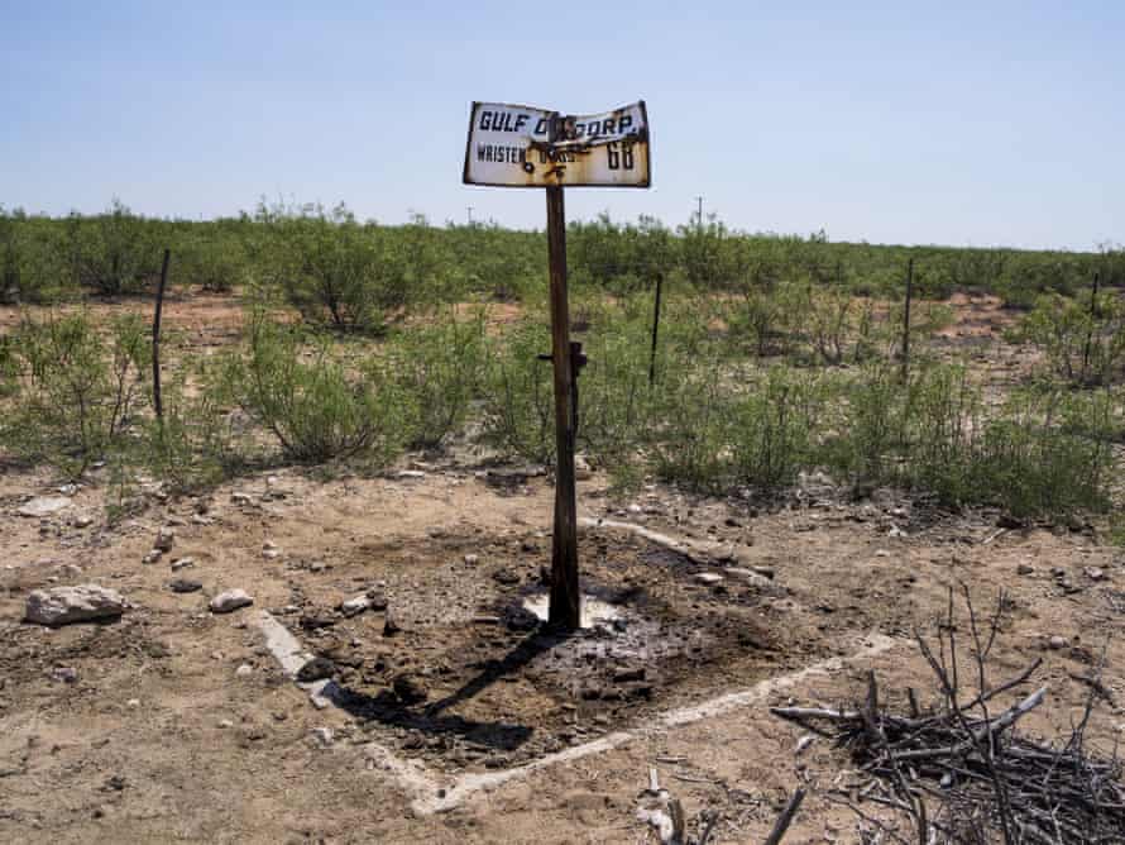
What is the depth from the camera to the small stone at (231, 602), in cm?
464.8
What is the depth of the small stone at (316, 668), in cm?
401.2
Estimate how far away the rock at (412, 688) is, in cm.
386.1
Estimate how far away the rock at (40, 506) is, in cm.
587.1
